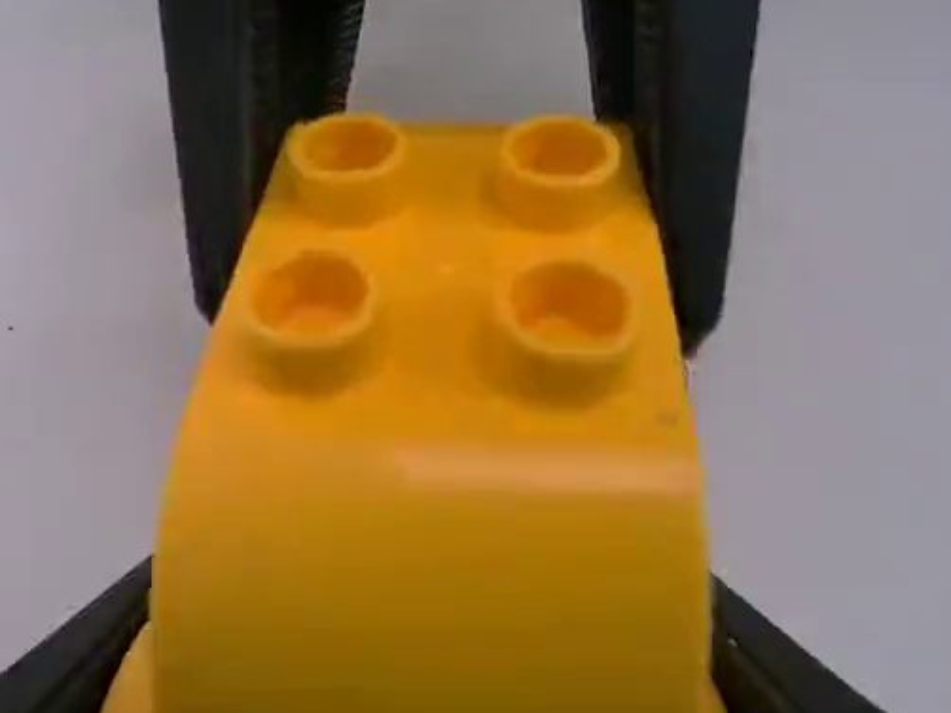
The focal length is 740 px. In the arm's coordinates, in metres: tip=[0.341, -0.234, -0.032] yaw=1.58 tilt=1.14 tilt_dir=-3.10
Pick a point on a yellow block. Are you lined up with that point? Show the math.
Yellow block: pixel (432, 600)
Where the gripper would land if lowered straight down: (414, 590)
Gap right in the picture ≈ 0.005 m
Gap up in the picture ≈ -0.018 m
Picture right, in the arm's axes = (cos(yaw), sin(yaw)) = (cos(1.58), sin(1.58)) = (-0.009, 1.000)
Picture up, in the arm's axes = (-sin(yaw), cos(yaw)) = (-1.000, -0.009)
Move = gap right · picture right + gap up · picture up = 0.005 · (-0.009, 1.000) + (-0.018) · (-1.000, -0.009) = (0.018, 0.005) m
Target = tip + move = (0.341, -0.234) + (0.018, 0.005) = (0.359, -0.229) m
Length of the move = √(0.018² + 0.005²) = 0.019 m
Lined up (within 0.02 m)? 0.019 < 0.02, so yes
